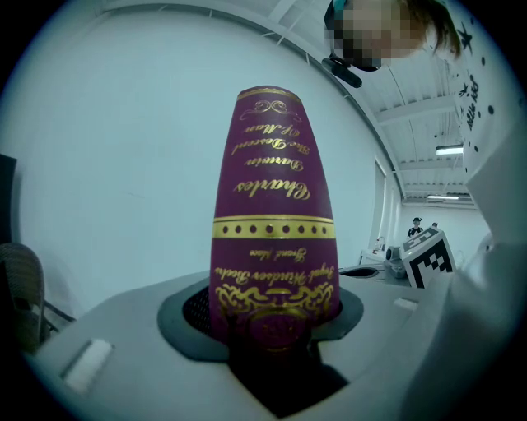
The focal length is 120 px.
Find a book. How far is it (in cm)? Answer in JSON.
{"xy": [272, 205], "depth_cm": 6.2}
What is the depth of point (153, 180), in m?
0.396
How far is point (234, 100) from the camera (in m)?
0.519
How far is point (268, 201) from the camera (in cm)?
6.2
